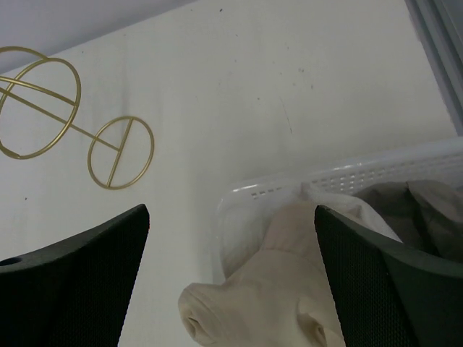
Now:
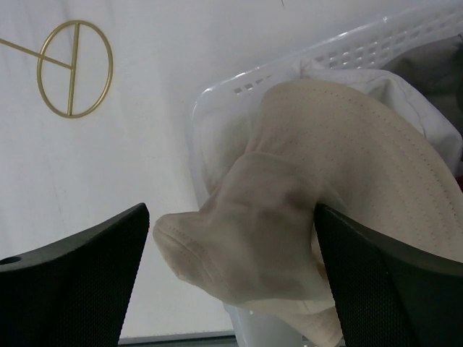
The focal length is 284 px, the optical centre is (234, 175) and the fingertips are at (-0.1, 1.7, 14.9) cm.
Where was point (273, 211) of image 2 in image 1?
[284, 294]
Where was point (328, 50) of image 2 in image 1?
[321, 177]
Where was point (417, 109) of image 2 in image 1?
[378, 229]
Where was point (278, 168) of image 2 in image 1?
[289, 263]
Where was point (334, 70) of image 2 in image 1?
[324, 192]
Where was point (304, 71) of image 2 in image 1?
[303, 188]
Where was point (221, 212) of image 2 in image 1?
[241, 288]
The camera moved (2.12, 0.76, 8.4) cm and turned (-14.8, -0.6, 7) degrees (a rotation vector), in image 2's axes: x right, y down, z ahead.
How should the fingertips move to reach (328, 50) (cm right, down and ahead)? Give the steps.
In image 1: (321, 177)
Lens distortion: small
With the camera's turn undone = (321, 177) rotated by (14.8, 0.6, -7) degrees = (323, 91)
Disparity in y = 91 − 50 = 41 px
Pixels from centre = 91 − 175 = -84 px
Depth = (focal length × move down − pixels from centre × move ahead) / disparity = (284 × 0.76 − (-84) × 8.4) / 41 = (215.84 − (-705.6)) / 41 = 921.44 / 41 = 22.5 cm
Right of the camera = (x − centre x) × depth / focal length = (328 − 234) × 22.5 / 284 = 7.4 cm
Down from the camera = (y − centre y) × depth / focal length = (50 − 175) × 22.5 / 284 = -9.9 cm
Offset = (right, down, depth) − fingertips = (7.4, -9.9, 22.5) − (-0.1, 1.7, 14.9) = (7.5, -11.6, 7.6) cm
Between the fingers? no
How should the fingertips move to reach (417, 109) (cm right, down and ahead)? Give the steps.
In image 1: (378, 229)
Lens distortion: small
With the camera's turn undone = (378, 229) rotated by (14.8, 0.6, -7) degrees = (382, 137)
Disparity in x = 382 − 417 = -35 px
Pixels from centre = 382 − 234 = 148 px
Depth = (focal length × move right − pixels from centre × move ahead) / disparity = (284 × 2.12 − 148 × 8.4) / (-35) = (602.08 − 1243.2) / (-35) = -641.12 / (-35) = 18.3 cm
Right of the camera = (x − centre x) × depth / focal length = (417 − 234) × 18.3 / 284 = 11.8 cm
Down from the camera = (y − centre y) × depth / focal length = (109 − 175) × 18.3 / 284 = -4.3 cm
Offset = (right, down, depth) − fingertips = (11.8, -4.3, 18.3) − (-0.1, 1.7, 14.9) = (11.9, -6.0, 3.4) cm
Between the fingers? no
